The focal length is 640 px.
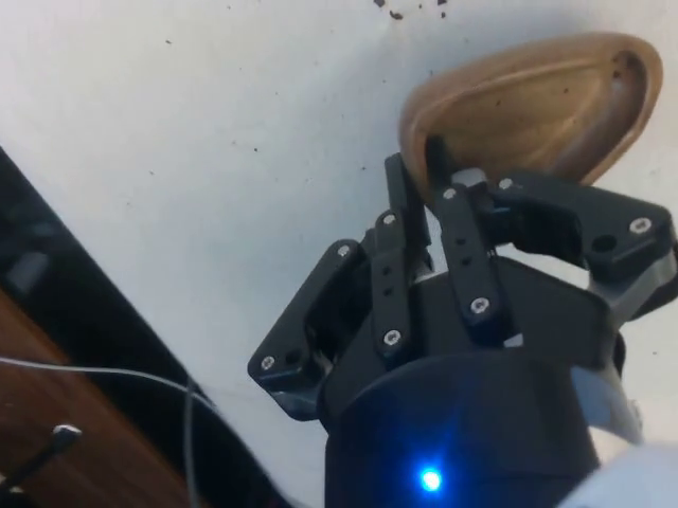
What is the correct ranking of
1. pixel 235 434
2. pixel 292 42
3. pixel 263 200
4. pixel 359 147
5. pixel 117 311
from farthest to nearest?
pixel 235 434 → pixel 117 311 → pixel 263 200 → pixel 359 147 → pixel 292 42

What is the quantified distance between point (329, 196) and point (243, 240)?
0.269ft

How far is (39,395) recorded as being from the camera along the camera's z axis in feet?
2.497

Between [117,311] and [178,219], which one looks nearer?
[178,219]

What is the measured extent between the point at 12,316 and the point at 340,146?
0.448 meters

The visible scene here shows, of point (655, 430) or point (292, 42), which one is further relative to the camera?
point (655, 430)

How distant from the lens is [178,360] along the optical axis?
1.905 feet

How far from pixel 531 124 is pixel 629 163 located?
0.115 meters

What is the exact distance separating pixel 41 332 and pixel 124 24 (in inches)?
16.92

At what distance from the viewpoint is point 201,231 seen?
17.37 inches

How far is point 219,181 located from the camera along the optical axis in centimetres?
40.2

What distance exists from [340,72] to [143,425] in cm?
59.1

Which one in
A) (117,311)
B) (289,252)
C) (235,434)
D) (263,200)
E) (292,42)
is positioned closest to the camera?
(292,42)

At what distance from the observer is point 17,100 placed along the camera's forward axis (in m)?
0.389

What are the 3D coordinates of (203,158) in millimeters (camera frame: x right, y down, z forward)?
(-83, -65, 391)

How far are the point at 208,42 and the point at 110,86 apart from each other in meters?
0.073

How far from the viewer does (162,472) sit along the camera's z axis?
859mm

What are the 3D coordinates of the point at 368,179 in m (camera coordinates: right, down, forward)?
(0.016, -0.050, 0.372)

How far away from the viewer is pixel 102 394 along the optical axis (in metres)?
0.736

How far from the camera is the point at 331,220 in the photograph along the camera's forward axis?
0.404 m

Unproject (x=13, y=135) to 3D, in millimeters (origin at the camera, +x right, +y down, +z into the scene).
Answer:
(-208, -82, 412)

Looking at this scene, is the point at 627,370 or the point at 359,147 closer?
the point at 359,147

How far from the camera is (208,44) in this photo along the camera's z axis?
331mm
